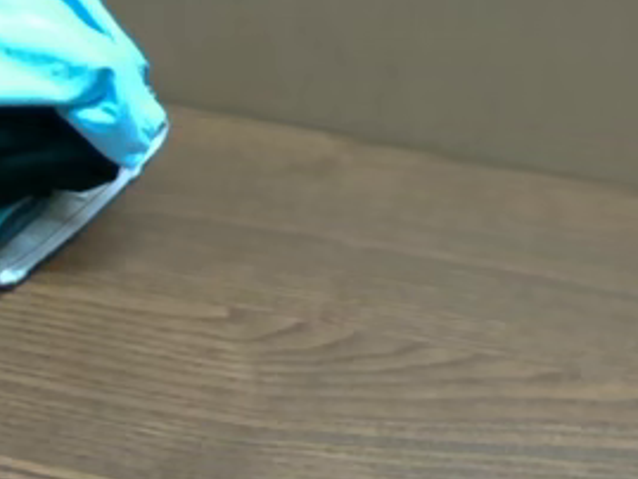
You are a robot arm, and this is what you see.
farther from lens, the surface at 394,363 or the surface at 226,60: the surface at 226,60
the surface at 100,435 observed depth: 0.322 metres
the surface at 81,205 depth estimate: 0.458 metres
